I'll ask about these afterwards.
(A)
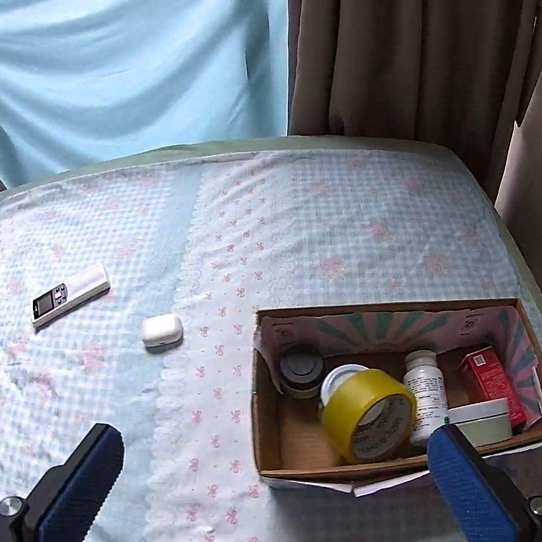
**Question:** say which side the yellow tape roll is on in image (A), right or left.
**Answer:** right

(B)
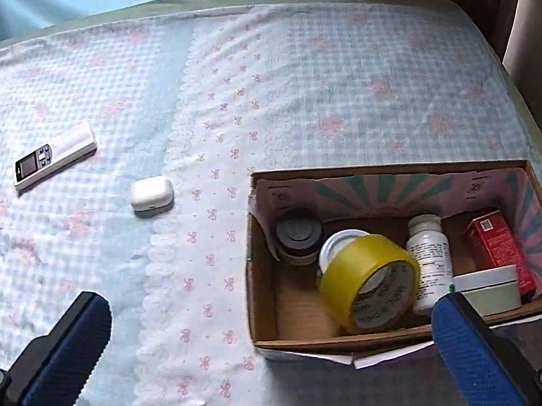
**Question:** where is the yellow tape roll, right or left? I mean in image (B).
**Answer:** right

